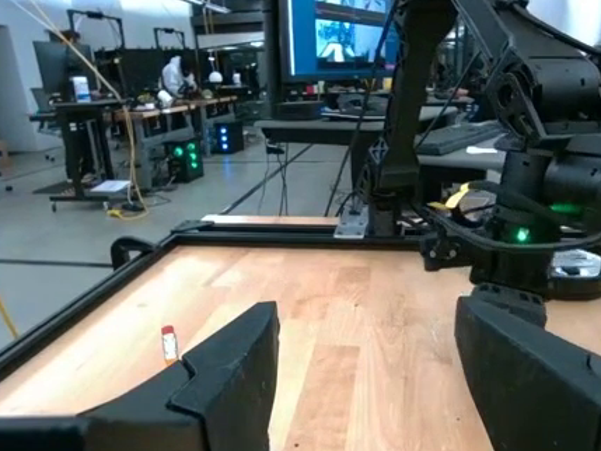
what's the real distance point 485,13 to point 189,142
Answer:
Looks like 4.825 m.
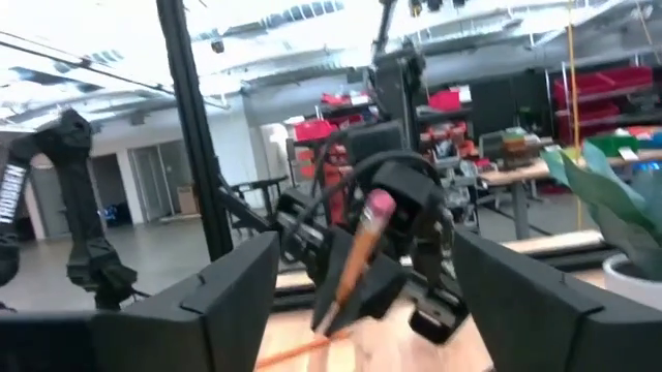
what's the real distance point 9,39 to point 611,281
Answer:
Looks like 4.676 m.
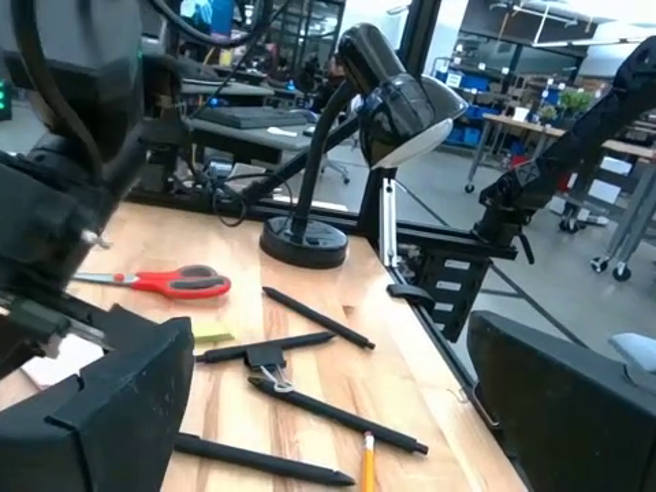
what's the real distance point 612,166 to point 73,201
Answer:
Looks like 4.753 m.
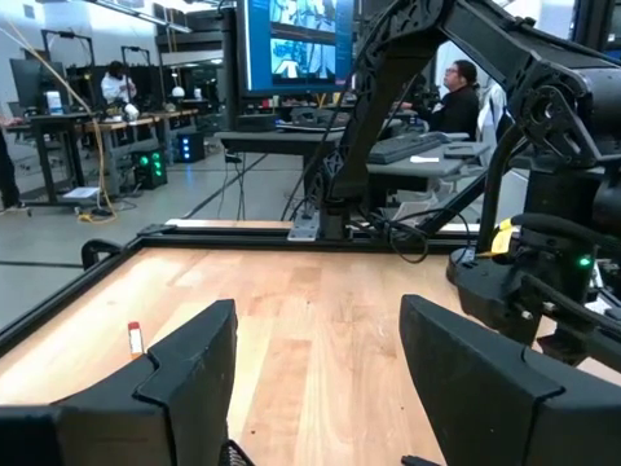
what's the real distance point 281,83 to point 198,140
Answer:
Looks like 4.403 m.
